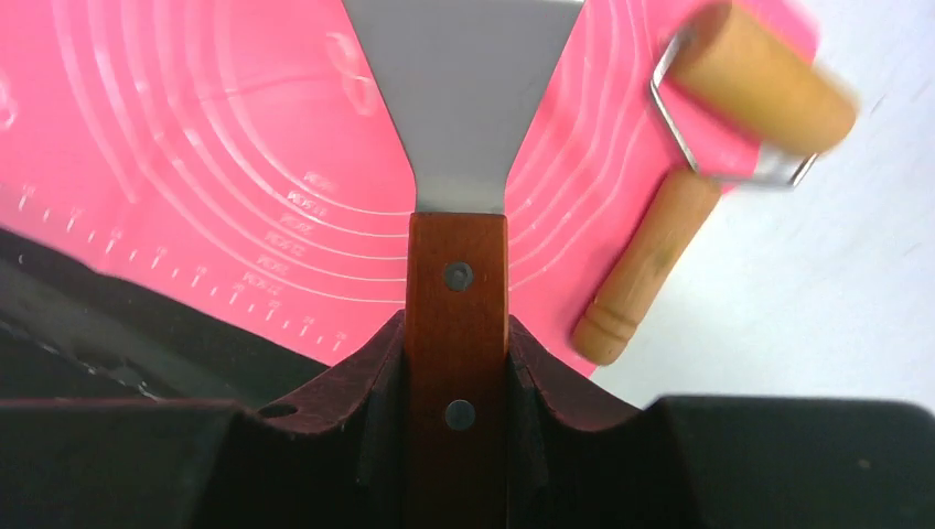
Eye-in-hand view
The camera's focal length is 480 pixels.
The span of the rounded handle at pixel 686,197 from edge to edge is 1.0 inches.
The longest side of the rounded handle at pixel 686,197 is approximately 4.6 inches.
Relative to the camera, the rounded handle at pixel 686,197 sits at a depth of 9.8 inches.
